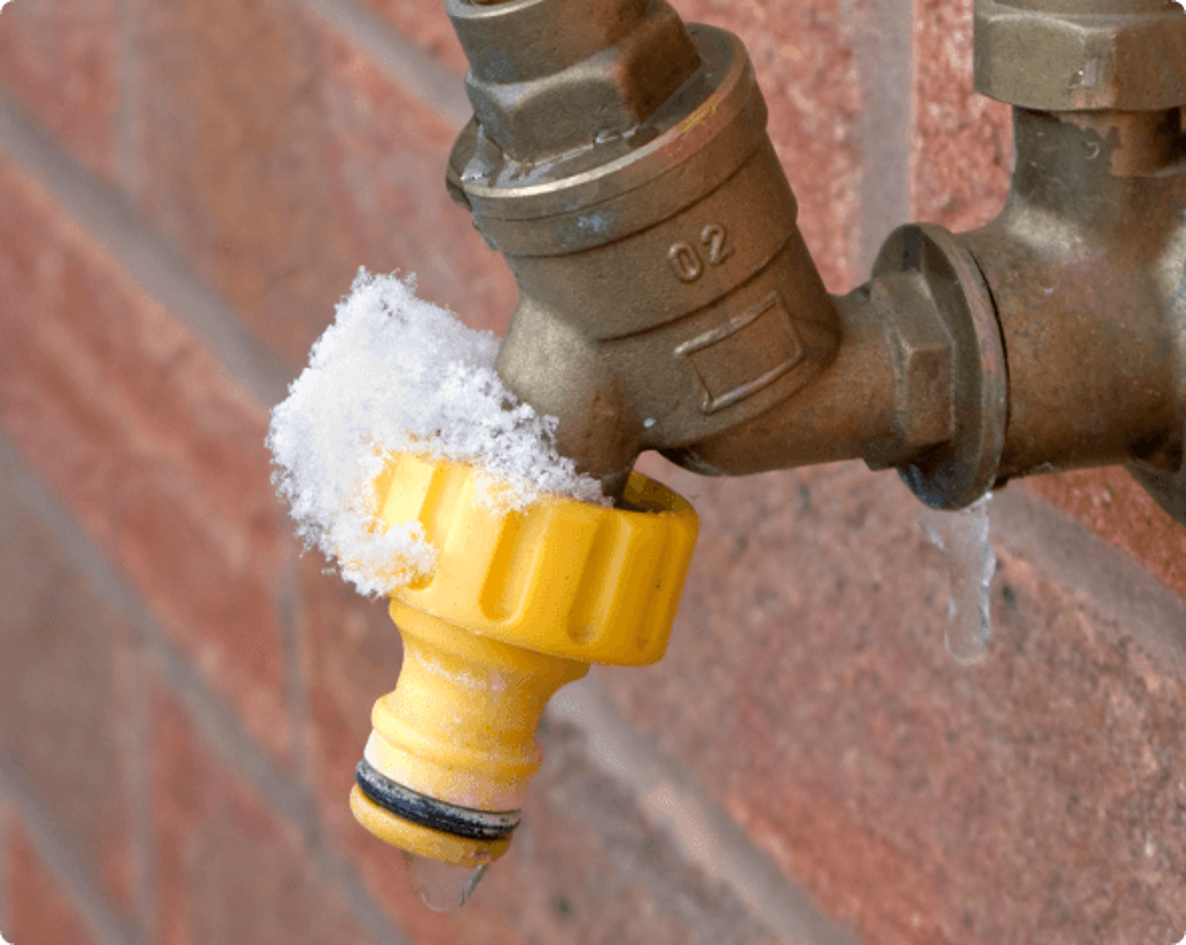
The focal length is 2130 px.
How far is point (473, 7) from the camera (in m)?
0.197
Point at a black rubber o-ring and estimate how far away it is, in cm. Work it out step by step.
Position in the image: (433, 809)
Opposite edges: (354, 779), (509, 835)
Apparent size = √((509 − 354)² + (835 − 779)²) = 165 px
Real size ≈ 1.7 cm
Depth = focal length × real size ÷ apparent size = 2130 × 1.7 ÷ 165 = 21.9 cm
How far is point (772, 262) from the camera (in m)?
0.208
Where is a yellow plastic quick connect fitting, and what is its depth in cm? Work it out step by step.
Position in the image: (503, 646)
Opposite edges: (390, 843), (636, 473)
Apparent size = √((636 − 390)² + (843 − 473)²) = 444 px
Real size ≈ 4.5 cm
Depth = focal length × real size ÷ apparent size = 2130 × 4.5 ÷ 444 = 21.6 cm
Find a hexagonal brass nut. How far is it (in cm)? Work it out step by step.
Position in the image: (915, 366)
Opposite edges: (909, 274), (921, 449)
Apparent size = √((921 − 909)² + (449 − 274)²) = 175 px
Real size ≈ 1.8 cm
Depth = focal length × real size ÷ apparent size = 2130 × 1.8 ÷ 175 = 21.9 cm
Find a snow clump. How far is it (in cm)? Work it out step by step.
Position in the image: (405, 411)
Opposite edges: (276, 463), (553, 419)
Apparent size = √((553 − 276)² + (463 − 419)²) = 280 px
Real size ≈ 2.9 cm
Depth = focal length × real size ÷ apparent size = 2130 × 2.9 ÷ 280 = 22.1 cm
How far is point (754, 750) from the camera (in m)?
0.321
